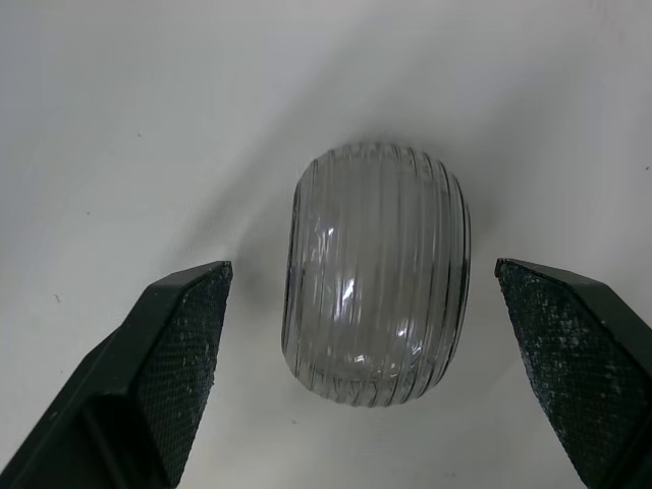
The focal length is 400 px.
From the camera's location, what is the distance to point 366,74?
0.386 feet

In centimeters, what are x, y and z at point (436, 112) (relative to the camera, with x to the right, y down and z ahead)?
(3.2, -3.9, 11.8)

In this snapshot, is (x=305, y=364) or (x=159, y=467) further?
(x=305, y=364)

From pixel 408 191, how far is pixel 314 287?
2.9 cm

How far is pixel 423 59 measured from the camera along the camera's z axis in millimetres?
117

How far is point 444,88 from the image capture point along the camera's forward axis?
0.386 feet

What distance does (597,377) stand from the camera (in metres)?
0.065

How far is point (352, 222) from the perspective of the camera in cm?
8.5

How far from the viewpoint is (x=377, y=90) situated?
0.118 metres

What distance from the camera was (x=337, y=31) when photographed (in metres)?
0.117

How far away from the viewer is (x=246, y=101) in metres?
0.118

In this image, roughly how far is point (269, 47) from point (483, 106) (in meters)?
0.066

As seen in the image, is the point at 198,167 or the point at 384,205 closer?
the point at 384,205

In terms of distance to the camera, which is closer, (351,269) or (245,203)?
(351,269)

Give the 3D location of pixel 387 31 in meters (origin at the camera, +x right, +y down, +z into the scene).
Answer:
(0.018, -0.063, 0.117)

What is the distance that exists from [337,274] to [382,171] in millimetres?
25

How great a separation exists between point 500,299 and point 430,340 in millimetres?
34

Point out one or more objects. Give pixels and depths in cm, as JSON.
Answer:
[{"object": "lid", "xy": [374, 281], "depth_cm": 8.3}]
